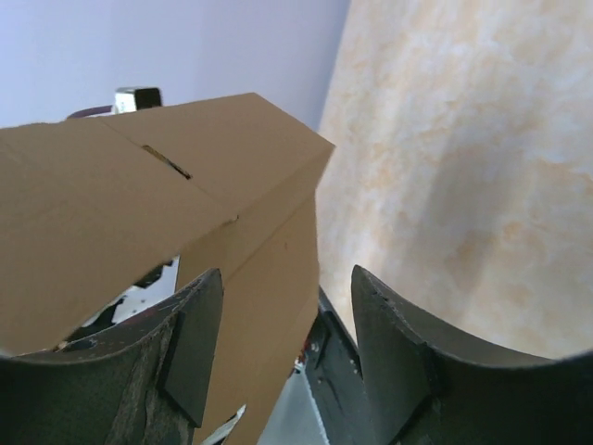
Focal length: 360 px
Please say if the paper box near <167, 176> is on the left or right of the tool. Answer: Left, no doubt.
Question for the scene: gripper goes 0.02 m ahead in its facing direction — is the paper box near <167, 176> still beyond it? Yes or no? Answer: yes
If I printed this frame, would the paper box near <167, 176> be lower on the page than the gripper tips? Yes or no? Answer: No.
